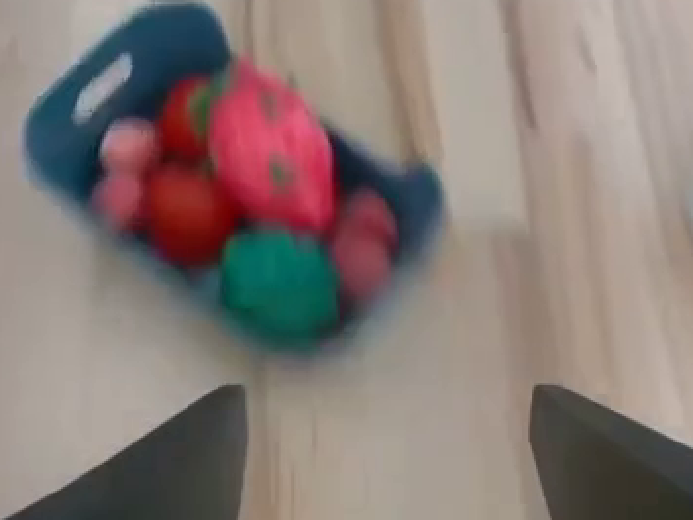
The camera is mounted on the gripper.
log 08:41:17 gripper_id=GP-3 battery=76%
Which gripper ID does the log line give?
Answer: GP-3
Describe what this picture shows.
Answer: A blurry view from above of a dark blue basket holding red, pink and green items that look like toy fruit, on a light wooden surface, with two dark gripper fingers at the bottom.
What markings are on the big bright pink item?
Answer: Green patches
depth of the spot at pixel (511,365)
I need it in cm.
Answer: 29.4
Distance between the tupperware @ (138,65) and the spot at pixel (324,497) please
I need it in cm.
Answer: 19.9
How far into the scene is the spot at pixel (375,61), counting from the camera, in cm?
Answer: 34.1
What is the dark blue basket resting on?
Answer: A light wooden surface
